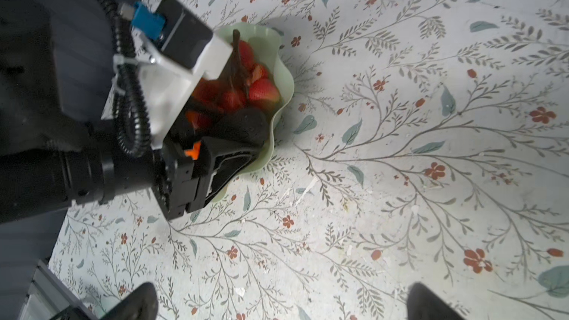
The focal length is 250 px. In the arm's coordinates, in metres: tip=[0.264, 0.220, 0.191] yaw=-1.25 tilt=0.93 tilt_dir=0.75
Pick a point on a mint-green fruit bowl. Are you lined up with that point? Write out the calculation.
Mint-green fruit bowl: at (262, 37)
Spot straight below the gripper: (372, 269)
Error right in the picture ≈ -0.086 m
Error up in the picture ≈ 0.247 m
Picture right, in the arm's axes = (cos(yaw), sin(yaw)) = (cos(-1.25), sin(-1.25)) = (0.315, -0.949)
Picture up, in the arm's axes = (-sin(yaw), cos(yaw)) = (0.949, 0.315)
Move = error right × picture right + error up × picture up = -0.086 × (0.315, -0.949) + 0.247 × (0.949, 0.315) = (0.207, 0.159) m
New position = tip + move = (0.264, 0.220) + (0.207, 0.159) = (0.471, 0.379) m
Length of the move = √(0.207² + 0.159²) = 0.261 m
Lined up (within 0.02 m)? 0.261 ≥ 0.02, so no
